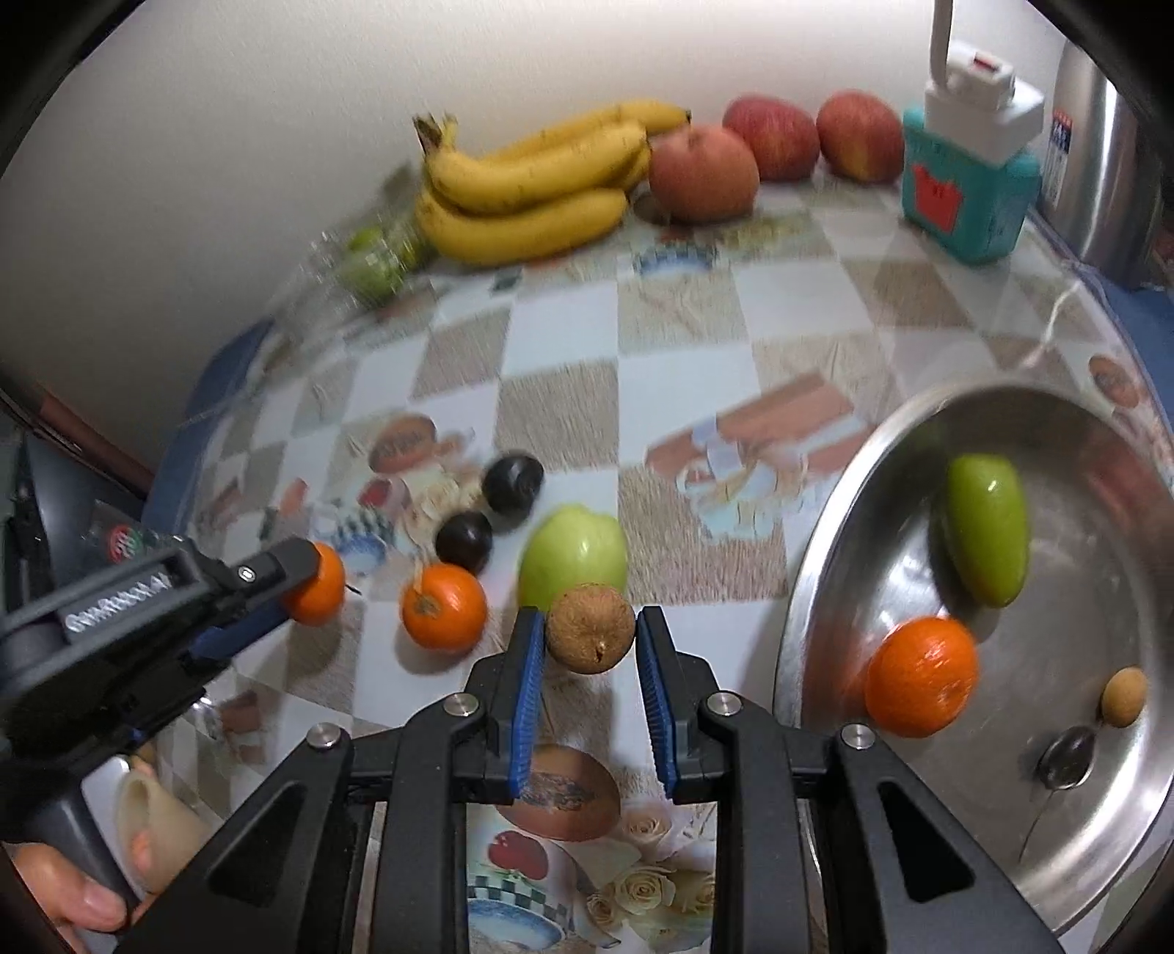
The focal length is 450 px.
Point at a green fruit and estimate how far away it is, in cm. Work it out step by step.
Pixel: (577, 544)
Endpoints: (520, 567), (625, 541)
Apparent size = √((625 - 520)² + (567 - 541)²) = 108 px
Actual size ≈ 3.7 cm
Distance = focal length × actual size / apparent size = 450 × 3.7 / 108 = 15.4 cm
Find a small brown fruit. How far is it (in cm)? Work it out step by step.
Pixel: (588, 621)
Endpoints: (590, 583), (590, 674)
Apparent size = 674 - 583 = 91 px
Actual size ≈ 2.4 cm
Distance = focal length × actual size / apparent size = 450 × 2.4 / 91 = 11.9 cm
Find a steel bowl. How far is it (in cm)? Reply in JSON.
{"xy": [858, 561], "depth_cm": 13.0}
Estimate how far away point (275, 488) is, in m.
0.281
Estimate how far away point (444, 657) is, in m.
0.183
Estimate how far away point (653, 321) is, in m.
0.218
